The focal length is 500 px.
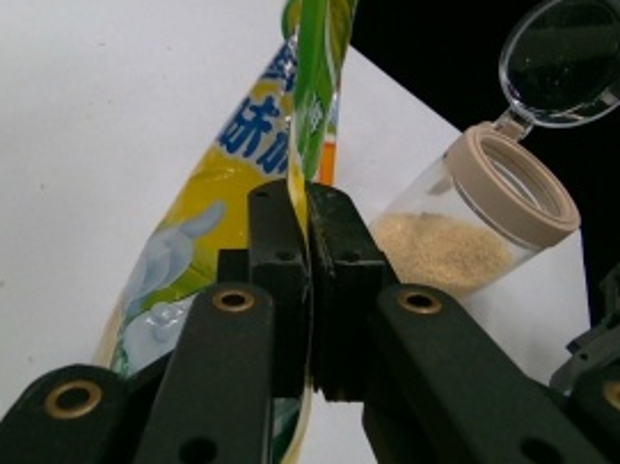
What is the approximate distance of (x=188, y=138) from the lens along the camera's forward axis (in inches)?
11.85

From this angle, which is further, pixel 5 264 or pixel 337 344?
pixel 5 264

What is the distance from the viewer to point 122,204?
0.24 metres

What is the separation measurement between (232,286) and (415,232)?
24.7 centimetres

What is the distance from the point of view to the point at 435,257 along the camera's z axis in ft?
1.01

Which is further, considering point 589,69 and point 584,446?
point 589,69

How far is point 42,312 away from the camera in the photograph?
18.5cm

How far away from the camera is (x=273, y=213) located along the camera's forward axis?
0.10 meters

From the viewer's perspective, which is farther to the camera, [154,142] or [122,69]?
[122,69]

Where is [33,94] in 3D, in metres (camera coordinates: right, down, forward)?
(-0.149, -0.074, 0.249)

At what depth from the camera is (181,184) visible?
10.78 inches

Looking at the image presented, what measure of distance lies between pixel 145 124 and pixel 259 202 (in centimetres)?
20.6

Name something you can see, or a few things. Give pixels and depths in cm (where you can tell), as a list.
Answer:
- jar (477, 211): 28.0 cm
- pouch (298, 115)

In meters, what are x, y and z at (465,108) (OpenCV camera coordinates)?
(0.311, -0.251, 1.047)

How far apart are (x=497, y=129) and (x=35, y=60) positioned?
284 millimetres

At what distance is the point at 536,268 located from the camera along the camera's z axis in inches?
18.06

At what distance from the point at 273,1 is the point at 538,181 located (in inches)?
13.15

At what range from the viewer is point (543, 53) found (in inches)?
12.33
